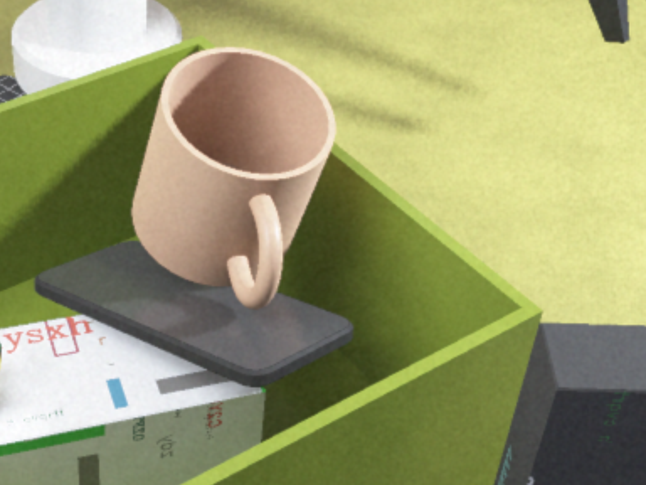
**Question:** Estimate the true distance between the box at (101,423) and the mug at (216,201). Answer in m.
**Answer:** I get 0.109 m.

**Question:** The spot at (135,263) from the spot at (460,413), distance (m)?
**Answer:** Roughly 0.177 m.

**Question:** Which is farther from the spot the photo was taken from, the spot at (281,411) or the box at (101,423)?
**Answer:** I'd go with the spot at (281,411).

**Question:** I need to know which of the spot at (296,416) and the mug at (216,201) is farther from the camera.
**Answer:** The more distant is the spot at (296,416).

